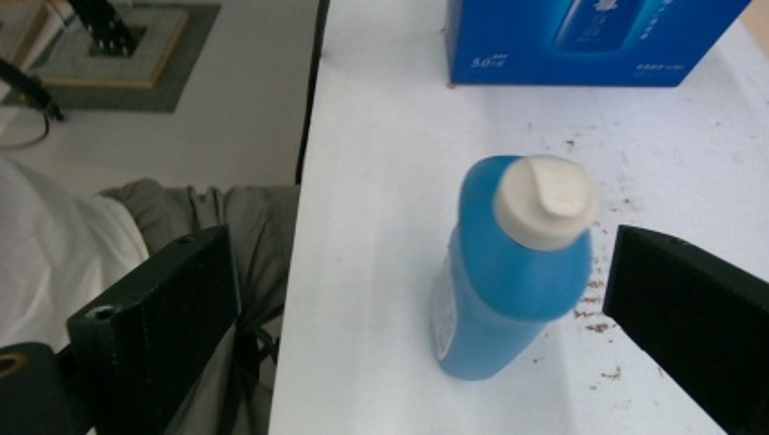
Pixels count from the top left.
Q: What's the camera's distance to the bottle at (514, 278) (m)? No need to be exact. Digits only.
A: 0.15
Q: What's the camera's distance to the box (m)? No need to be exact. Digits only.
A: 0.37
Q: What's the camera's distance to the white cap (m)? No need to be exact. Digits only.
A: 0.12
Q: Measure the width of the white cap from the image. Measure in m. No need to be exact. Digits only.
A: 0.03
